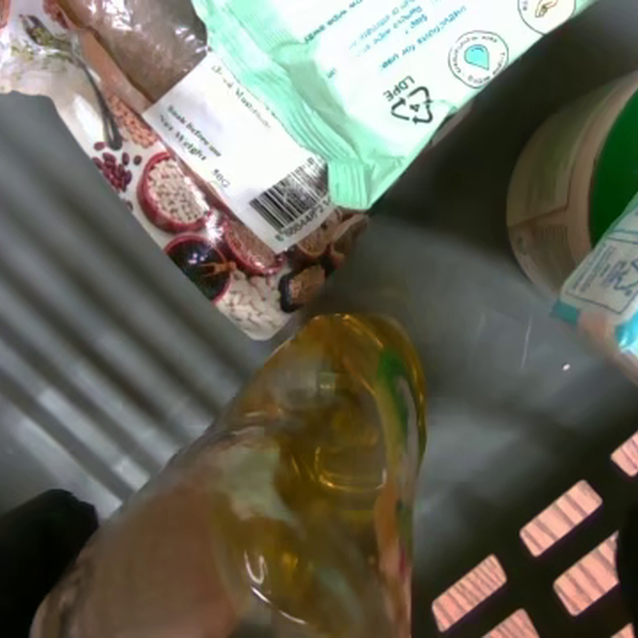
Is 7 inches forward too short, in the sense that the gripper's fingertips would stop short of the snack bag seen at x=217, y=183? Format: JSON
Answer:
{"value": false}
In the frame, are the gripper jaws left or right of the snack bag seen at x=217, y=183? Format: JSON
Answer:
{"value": "right"}
